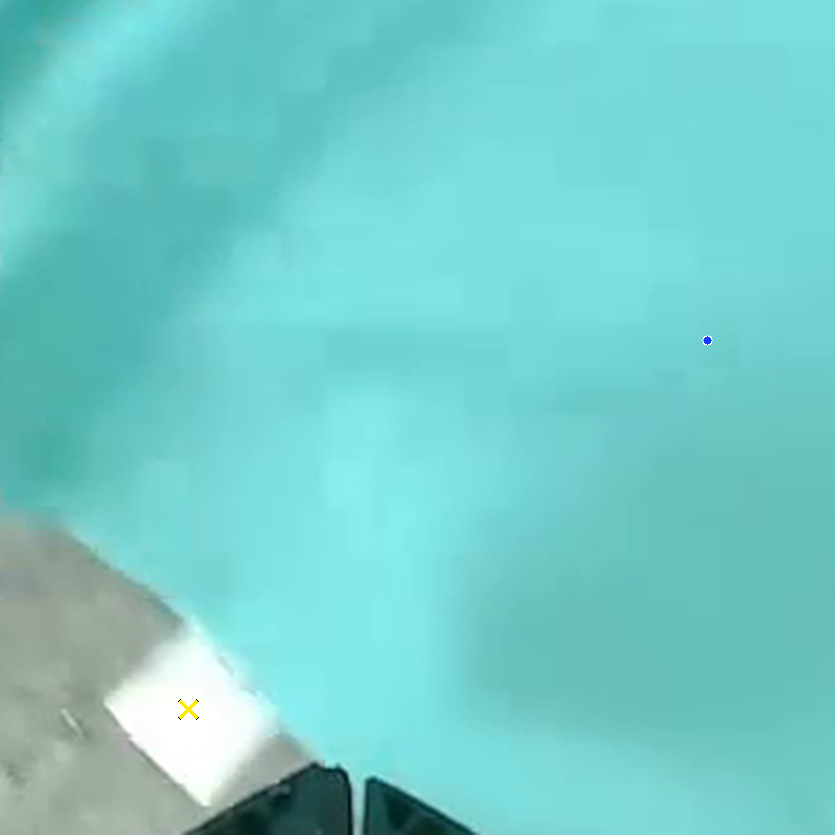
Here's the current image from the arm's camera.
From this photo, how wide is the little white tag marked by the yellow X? The span of the little white tag marked by the yellow X from edge to edge is 2.1 cm.
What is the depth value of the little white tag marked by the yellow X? Seen from the camera, the little white tag marked by the yellow X lies at a depth of 17.9 cm.
